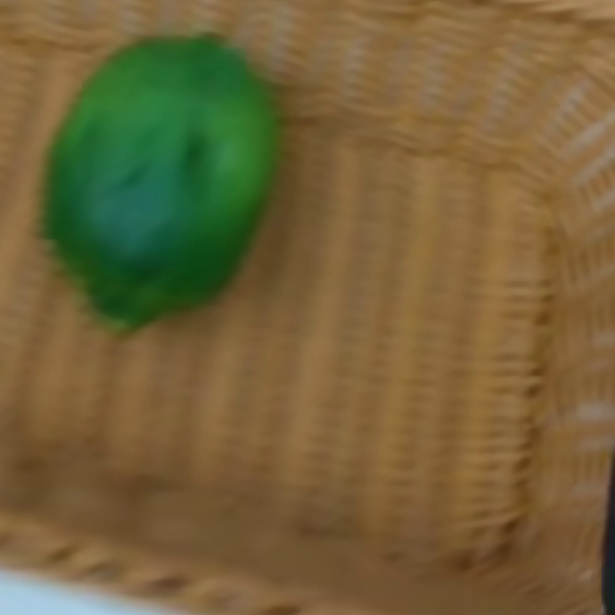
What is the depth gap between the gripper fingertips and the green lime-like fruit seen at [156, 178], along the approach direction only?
I'd say 14.9 cm.
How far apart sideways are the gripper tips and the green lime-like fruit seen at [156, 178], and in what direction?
1.3 cm to the left or so.
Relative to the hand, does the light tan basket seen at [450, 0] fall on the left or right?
Looks like right.
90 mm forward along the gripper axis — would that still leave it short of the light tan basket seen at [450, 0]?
yes
